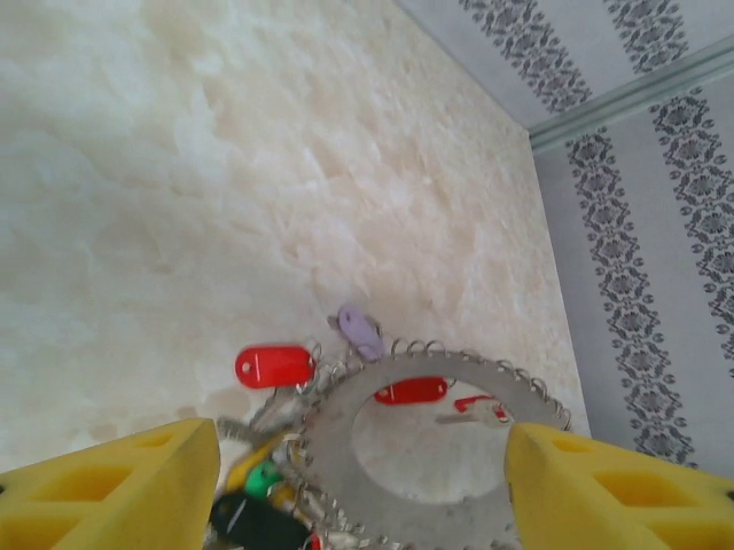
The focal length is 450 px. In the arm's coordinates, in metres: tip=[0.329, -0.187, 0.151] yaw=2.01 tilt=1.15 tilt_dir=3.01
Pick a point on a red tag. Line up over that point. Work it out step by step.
Red tag: pixel (276, 366)
Spot straight below the gripper: (93, 457)
Error right in the image ≈ 0.078 m
Error up in the image ≈ 0.050 m
Image right, in the arm's axes = (cos(yaw), sin(yaw)) = (cos(2.01), sin(2.01)) = (-0.425, 0.905)
Image up, in the arm's axes = (-sin(yaw), cos(yaw)) = (-0.905, -0.425)
Move = error right × image right + error up × image up = 0.078 × (-0.425, 0.905) + 0.050 × (-0.905, -0.425) = (-0.078, 0.049) m
New position = tip + move = (0.329, -0.187) + (-0.078, 0.049) = (0.251, -0.138) m
Distance to move = √((-0.078)² + 0.049²) = 0.092 m
Lined up before moving (within 0.02 m)? 0.092 ≥ 0.02, so no
